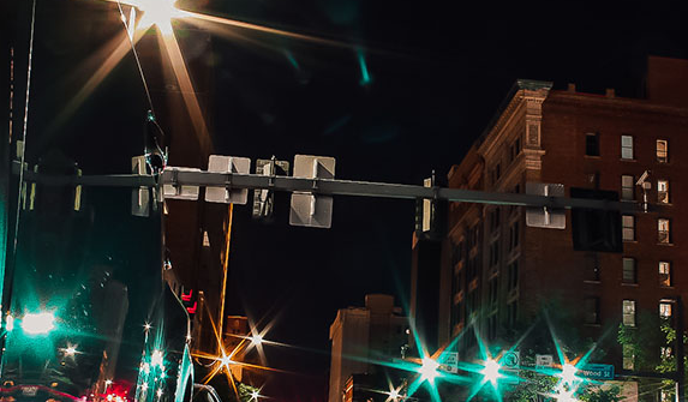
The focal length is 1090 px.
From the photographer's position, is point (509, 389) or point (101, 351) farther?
point (509, 389)

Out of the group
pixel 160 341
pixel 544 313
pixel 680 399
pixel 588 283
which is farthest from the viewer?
pixel 588 283

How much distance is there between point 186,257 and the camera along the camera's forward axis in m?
69.8

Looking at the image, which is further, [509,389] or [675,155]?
[675,155]

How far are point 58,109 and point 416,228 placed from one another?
618 inches

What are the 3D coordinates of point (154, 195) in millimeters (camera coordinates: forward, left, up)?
(3825, 658, 21)

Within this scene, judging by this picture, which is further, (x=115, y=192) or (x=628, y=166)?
(x=628, y=166)

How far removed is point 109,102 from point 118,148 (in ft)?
0.54

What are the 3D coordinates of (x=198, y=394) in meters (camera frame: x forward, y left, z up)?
(10.17, 1.34, -1.79)

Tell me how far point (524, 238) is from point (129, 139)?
7245 centimetres

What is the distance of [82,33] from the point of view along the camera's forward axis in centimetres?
235

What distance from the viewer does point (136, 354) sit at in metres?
3.31

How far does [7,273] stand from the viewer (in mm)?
1699

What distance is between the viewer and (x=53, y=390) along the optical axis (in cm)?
214

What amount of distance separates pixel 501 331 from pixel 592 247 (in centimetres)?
5360

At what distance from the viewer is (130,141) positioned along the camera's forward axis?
10.4 feet

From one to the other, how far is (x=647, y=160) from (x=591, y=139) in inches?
163

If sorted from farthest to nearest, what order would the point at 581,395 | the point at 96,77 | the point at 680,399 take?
the point at 581,395 → the point at 680,399 → the point at 96,77

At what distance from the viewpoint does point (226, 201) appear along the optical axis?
16.9 meters

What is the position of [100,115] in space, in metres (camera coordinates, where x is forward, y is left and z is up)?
(2.63, 0.58, 0.20)

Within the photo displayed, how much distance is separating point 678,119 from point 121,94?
7661 cm

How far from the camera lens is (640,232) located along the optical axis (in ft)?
237

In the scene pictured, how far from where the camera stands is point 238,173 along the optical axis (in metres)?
17.1
